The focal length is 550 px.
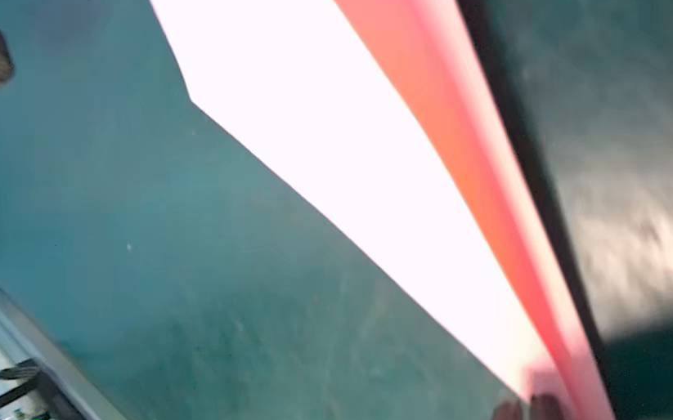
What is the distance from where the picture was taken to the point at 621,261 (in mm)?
77

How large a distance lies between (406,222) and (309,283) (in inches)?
1.90

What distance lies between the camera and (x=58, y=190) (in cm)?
33.8

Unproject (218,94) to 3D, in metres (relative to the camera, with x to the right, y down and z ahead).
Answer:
(-0.030, -0.031, 0.167)

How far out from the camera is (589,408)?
9.0 cm

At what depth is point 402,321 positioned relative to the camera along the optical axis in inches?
5.01

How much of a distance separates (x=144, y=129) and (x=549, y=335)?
169 millimetres

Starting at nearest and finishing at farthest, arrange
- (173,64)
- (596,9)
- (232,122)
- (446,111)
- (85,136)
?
1. (596,9)
2. (446,111)
3. (232,122)
4. (173,64)
5. (85,136)

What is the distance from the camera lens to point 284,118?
0.462 feet

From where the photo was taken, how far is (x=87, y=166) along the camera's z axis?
0.941ft

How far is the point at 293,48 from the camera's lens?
12.6cm

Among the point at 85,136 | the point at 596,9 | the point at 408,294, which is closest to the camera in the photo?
the point at 596,9

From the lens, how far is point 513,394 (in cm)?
10.5

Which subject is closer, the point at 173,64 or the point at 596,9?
the point at 596,9

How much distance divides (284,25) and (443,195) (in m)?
0.05

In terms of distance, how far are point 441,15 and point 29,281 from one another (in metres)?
0.43

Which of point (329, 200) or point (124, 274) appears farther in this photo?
point (124, 274)

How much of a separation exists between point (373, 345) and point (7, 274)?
1.478 feet

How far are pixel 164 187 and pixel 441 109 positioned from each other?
0.14m

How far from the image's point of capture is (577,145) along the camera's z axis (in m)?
0.08

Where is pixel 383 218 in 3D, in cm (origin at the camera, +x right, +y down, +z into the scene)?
(1.1, 0.1, 12.0)

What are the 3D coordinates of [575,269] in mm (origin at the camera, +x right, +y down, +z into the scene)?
(38, 9, 85)

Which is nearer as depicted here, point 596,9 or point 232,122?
point 596,9
